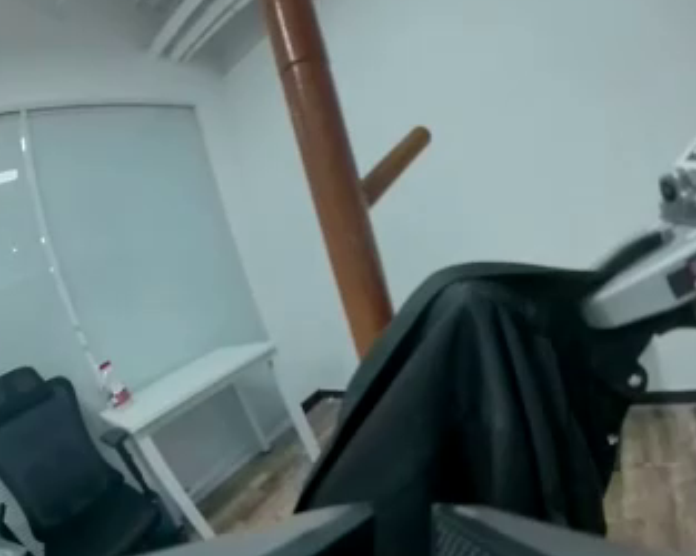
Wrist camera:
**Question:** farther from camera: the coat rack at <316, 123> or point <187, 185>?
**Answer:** point <187, 185>

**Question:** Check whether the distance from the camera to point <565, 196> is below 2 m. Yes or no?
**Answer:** Yes.

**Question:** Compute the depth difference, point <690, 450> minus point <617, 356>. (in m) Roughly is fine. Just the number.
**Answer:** 0.7

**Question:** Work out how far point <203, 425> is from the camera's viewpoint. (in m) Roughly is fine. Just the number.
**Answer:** 1.9

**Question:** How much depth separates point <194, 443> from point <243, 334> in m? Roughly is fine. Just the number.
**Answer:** 0.5

